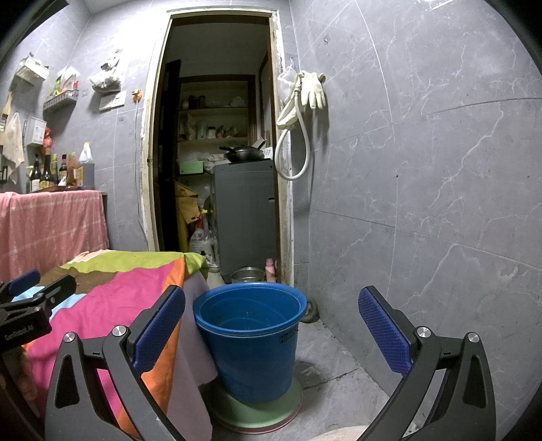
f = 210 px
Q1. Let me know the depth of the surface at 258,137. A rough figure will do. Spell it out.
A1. seven feet

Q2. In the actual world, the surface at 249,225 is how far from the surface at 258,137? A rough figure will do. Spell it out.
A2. four feet

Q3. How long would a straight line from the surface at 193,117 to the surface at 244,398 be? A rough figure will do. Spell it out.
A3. eight feet

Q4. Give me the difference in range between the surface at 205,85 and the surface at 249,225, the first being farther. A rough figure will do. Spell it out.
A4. two feet

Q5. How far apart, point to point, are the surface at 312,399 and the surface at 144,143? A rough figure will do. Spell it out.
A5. four feet

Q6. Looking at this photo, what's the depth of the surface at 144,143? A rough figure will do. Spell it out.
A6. three feet

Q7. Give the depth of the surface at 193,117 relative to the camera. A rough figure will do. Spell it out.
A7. seven feet

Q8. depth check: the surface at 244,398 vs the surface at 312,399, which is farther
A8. the surface at 312,399

